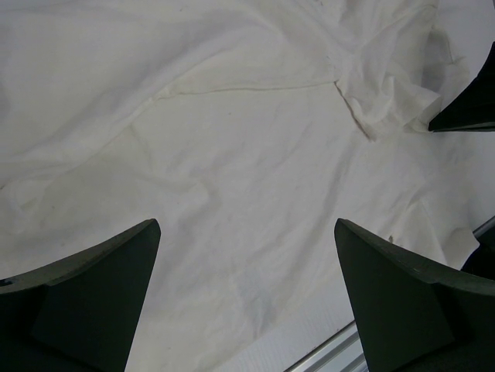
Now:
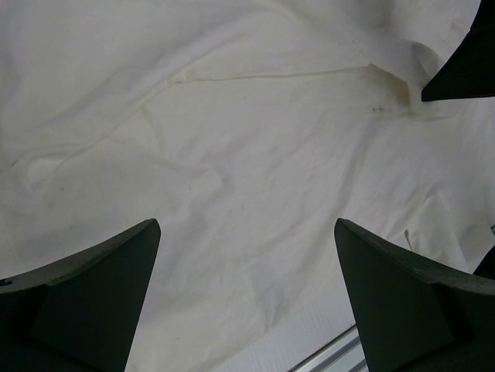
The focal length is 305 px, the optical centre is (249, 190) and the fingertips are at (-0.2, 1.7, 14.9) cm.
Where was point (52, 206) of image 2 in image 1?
[43, 224]
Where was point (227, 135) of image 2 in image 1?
[213, 149]
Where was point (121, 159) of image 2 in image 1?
[110, 177]
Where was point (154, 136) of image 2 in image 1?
[141, 153]
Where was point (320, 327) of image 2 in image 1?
[307, 333]
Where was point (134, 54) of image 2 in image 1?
[120, 74]
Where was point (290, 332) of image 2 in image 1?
[278, 338]
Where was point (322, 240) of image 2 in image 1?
[309, 248]
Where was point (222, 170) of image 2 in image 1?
[209, 184]
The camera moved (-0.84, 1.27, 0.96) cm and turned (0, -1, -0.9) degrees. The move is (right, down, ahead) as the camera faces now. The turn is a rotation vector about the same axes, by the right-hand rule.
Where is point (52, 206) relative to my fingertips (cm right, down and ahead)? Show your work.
Same point in image 1: (43, 224)
Lens distortion: small, but the point shifts too little to triangulate reliably
Depth ≈ 22.6 cm
Right of the camera ≈ -14.8 cm
Down from the camera ≈ 1.1 cm
From the fingertips = (right, down, depth) - fingertips = (-14.8, 1.1, 22.6) - (-0.2, 1.7, 14.9) = (-14.6, -0.6, 7.7) cm
Between the fingers? no
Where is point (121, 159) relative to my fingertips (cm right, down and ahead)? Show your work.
Same point in image 1: (110, 177)
Lens distortion: small
Without the rotation = (110, 177) rotated by (0, 1, 0.9) degrees = (117, 175)
Shift in y = 175 - 159 = 16 px
Pixels from centre = 175 - 190 = -15 px
Depth = (focal length · move down - pixels from centre · move ahead) / shift = (305 · 1.27 - (-15) · 0.96) / 16 = (387.35 - (-14.4)) / 16 = 401.75 / 16 = 25.1 cm
Right of the camera = (x - centre x) · depth / focal length = (121 - 249) · 25.1 / 305 = -10.5 cm
Down from the camera = (y - centre y) · depth / focal length = (159 - 190) · 25.1 / 305 = -2.6 cm
From the fingertips = (right, down, depth) - fingertips = (-10.5, -2.6, 25.1) - (-0.2, 1.7, 14.9) = (-10.3, -4.3, 10.2) cm
Between the fingers? no
